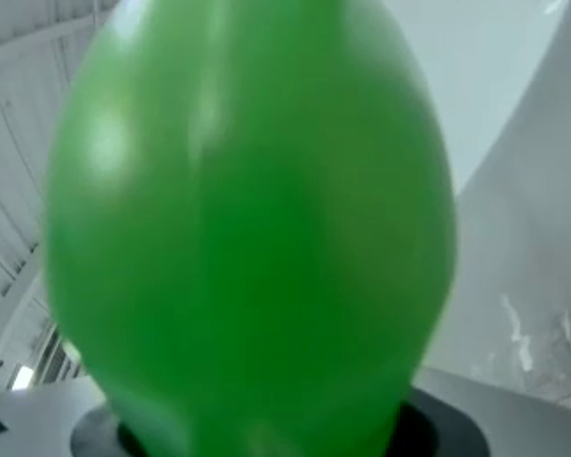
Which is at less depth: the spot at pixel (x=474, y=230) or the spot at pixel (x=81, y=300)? the spot at pixel (x=81, y=300)
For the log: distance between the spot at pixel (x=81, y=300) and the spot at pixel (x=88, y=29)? 3301 millimetres
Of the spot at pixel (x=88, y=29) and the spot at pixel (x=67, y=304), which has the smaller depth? the spot at pixel (x=67, y=304)
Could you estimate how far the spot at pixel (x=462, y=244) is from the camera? 325 millimetres
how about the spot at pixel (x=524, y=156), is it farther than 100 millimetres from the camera yes
